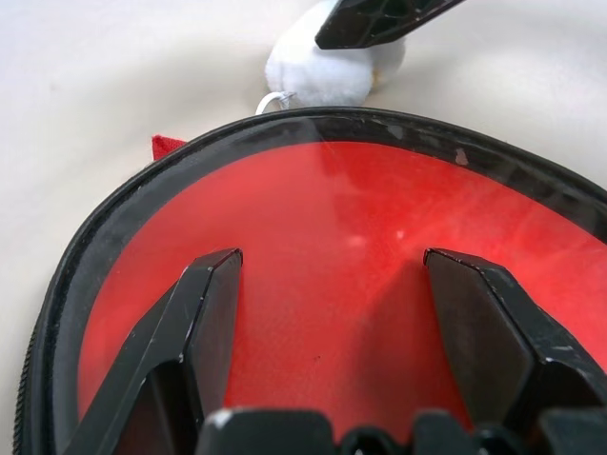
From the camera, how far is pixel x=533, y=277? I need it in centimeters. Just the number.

11.0

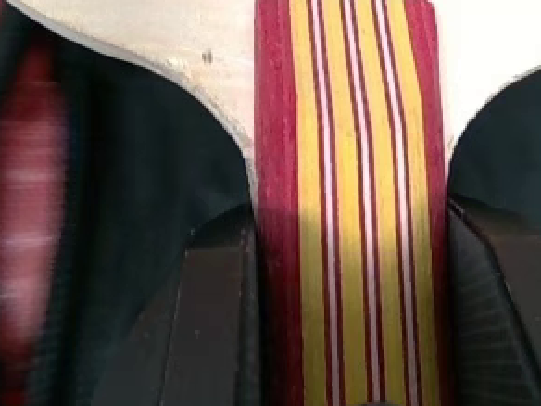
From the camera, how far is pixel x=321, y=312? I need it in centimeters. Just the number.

8.4

